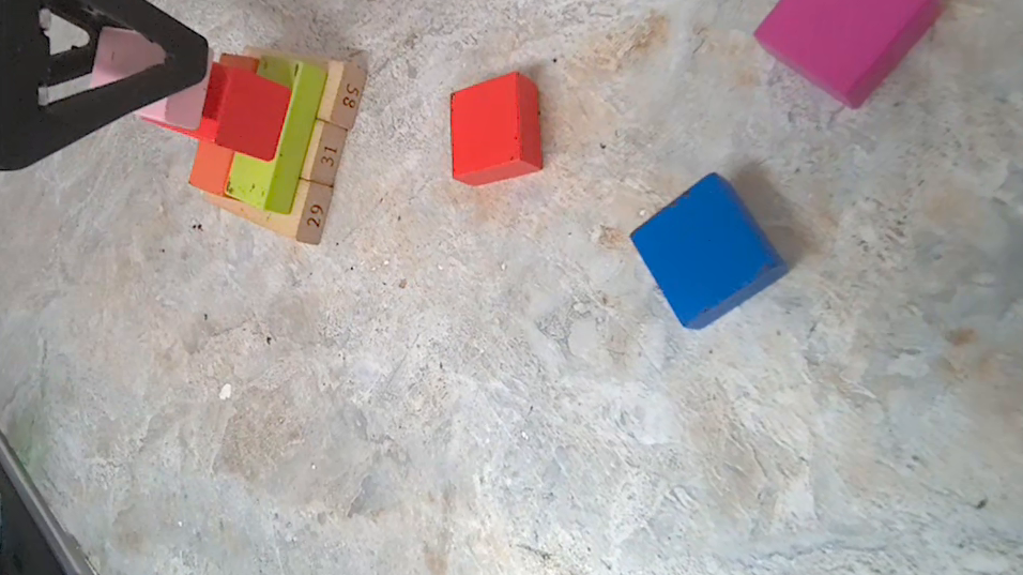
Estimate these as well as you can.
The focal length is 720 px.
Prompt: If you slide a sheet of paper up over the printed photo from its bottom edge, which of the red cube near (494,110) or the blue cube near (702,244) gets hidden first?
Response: The blue cube.

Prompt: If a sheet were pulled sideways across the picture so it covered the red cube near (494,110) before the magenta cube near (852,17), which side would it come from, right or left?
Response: Left.

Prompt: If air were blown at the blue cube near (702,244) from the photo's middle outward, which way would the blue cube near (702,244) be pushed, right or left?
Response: Right.

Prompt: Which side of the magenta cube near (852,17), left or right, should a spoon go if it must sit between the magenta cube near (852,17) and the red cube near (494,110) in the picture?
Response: Left.

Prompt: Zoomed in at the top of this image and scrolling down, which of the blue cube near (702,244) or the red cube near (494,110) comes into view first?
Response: The red cube.

